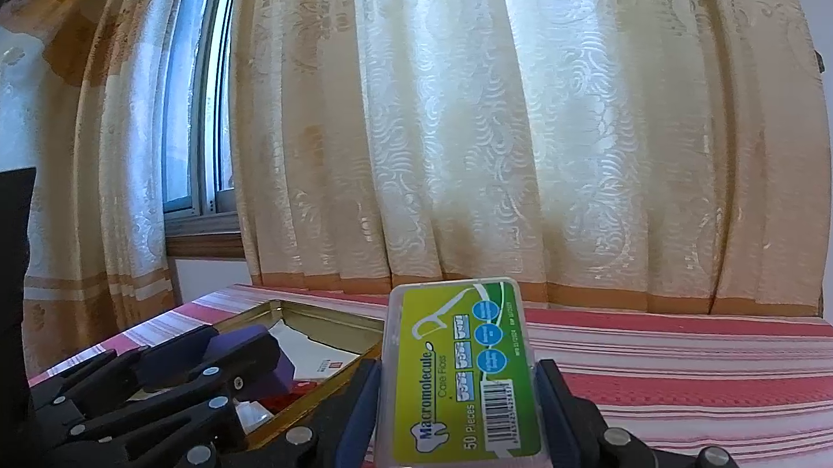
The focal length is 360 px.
1. How far is the green label from where the picture was taken in centimeters?
10.3 centimeters
2. How far is the purple block from where the picture was taken in centimeters?
15.3 centimeters
3. I'm curious how wide the green label is. Use centimeters.
4.3 centimeters
4. Say how far the purple block at pixel <272, 384> is from the green label at pixel <465, 400>. Use centimeters.
10.8 centimeters
